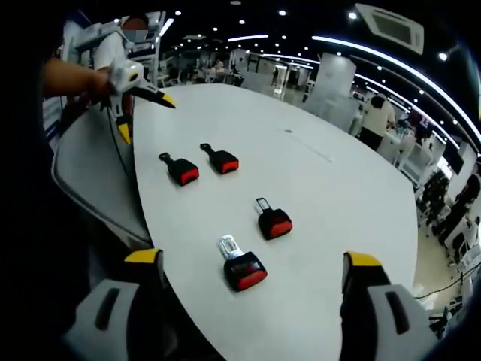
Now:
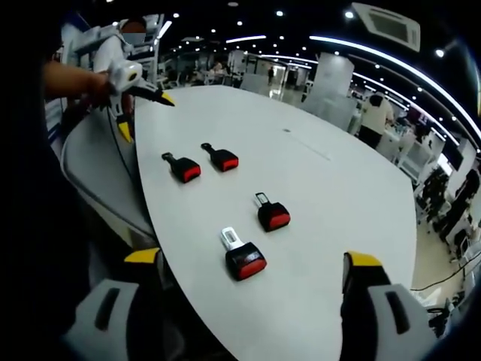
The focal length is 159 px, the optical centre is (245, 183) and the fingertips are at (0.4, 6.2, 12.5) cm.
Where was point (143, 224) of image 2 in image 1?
[138, 230]
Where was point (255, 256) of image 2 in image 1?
[256, 266]
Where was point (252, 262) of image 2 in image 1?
[252, 272]
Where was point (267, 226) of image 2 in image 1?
[268, 234]
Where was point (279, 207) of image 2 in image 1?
[281, 214]
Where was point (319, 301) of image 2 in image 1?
[319, 308]
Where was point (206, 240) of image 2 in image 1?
[204, 247]
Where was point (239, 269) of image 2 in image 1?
[238, 280]
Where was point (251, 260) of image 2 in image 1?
[251, 271]
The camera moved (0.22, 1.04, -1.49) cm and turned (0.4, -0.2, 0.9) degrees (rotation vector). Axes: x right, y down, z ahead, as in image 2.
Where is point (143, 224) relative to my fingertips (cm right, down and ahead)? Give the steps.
Same point in image 1: (138, 230)
Lens distortion: too large to triangulate
Depth: about 23.4 cm
Right of the camera: about -18.2 cm
Down from the camera: about 7.2 cm
From the fingertips = (right, down, depth) - fingertips = (-18.2, 7.2, 23.4) - (0.4, 6.2, 12.5) = (-18.6, 1.0, 10.9) cm
Between the fingers? no
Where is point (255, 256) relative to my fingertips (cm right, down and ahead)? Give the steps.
Same point in image 1: (256, 266)
Lens distortion: too large to triangulate
Depth: about 21.2 cm
Right of the camera: about 1.5 cm
Down from the camera: about 10.4 cm
From the fingertips = (right, down, depth) - fingertips = (1.5, 10.4, 21.2) - (0.4, 6.2, 12.5) = (1.1, 4.2, 8.7) cm
Between the fingers? no
